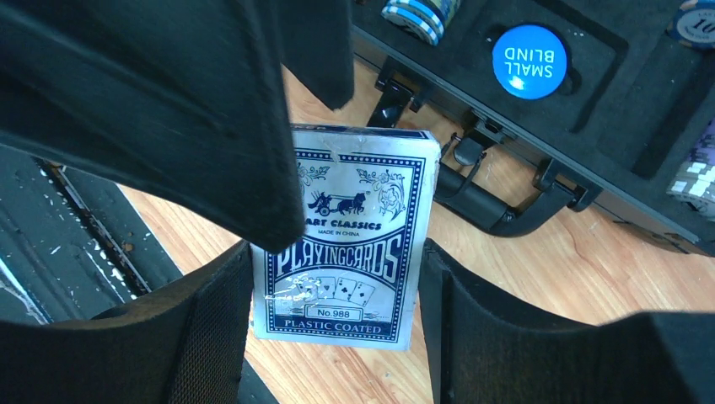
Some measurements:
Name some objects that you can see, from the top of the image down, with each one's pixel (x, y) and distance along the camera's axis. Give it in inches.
- poker chip: [411, 23]; 8.3 in
- blue small blind button: [530, 62]; 9.4 in

